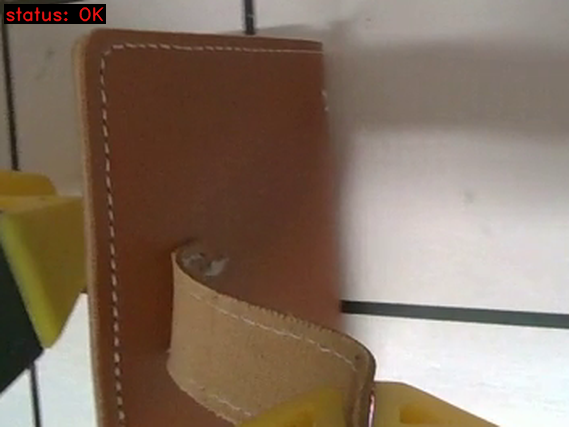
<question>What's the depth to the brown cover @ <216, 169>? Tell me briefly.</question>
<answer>Estimated at 13.1 cm.</answer>
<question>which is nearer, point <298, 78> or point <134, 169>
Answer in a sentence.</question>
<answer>Point <134, 169> is nearer.</answer>
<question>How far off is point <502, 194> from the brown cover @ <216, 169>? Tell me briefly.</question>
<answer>roughly 7.7 cm</answer>
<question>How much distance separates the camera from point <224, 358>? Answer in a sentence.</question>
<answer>The depth is 10.1 cm.</answer>
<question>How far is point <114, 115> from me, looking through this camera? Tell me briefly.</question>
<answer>10.9 cm.</answer>
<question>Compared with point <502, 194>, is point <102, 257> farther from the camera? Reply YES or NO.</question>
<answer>NO.</answer>
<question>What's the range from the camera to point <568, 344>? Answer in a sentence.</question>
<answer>The camera is 16.0 cm from point <568, 344>.</answer>
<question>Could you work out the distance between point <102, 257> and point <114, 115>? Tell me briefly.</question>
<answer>About 2.4 cm, straight-line.</answer>
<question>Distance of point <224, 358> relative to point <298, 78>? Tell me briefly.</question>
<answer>Roughly 8.6 cm.</answer>
